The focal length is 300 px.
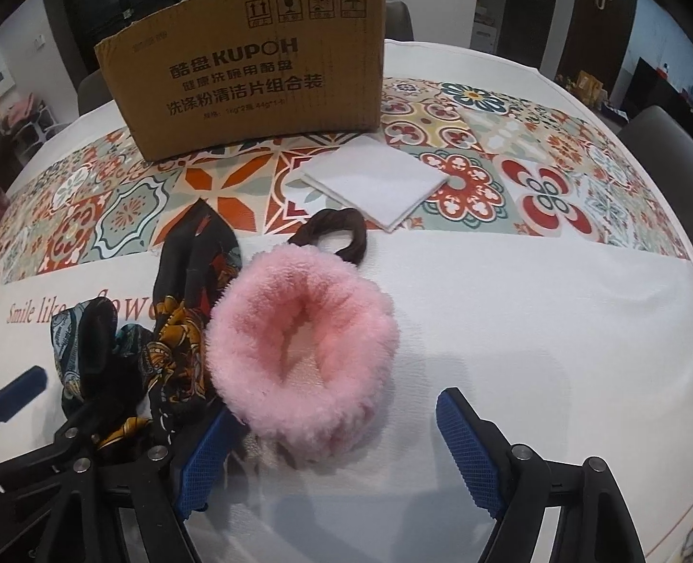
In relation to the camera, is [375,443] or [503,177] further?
[503,177]

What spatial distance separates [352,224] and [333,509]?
149 mm

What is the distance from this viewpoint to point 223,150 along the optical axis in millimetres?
242

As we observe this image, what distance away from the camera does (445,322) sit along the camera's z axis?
0.492 ft

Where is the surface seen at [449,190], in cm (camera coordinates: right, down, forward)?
(7.6, -6.9, 20.4)

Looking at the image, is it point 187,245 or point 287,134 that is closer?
point 187,245

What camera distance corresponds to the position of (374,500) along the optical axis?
10.5cm

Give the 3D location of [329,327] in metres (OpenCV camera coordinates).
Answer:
(-0.006, 0.017, 0.108)

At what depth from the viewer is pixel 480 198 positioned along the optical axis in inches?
7.86

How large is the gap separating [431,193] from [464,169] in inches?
1.97

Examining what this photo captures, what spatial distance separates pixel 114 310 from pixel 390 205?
0.597 feet

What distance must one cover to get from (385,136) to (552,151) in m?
0.198

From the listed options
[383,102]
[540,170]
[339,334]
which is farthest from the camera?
[383,102]

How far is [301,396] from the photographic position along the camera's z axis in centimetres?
8.8

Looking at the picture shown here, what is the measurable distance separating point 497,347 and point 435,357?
0.122ft

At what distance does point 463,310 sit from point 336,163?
13.9cm

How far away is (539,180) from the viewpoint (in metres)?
0.219

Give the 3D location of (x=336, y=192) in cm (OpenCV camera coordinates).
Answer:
(-0.7, -6.1, 19.6)

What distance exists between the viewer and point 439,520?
0.320 feet

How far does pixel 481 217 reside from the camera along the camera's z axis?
190mm

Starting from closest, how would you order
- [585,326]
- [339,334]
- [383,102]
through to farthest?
[339,334] → [585,326] → [383,102]

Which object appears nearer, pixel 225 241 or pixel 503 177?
pixel 225 241

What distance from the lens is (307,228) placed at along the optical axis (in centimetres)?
17.0
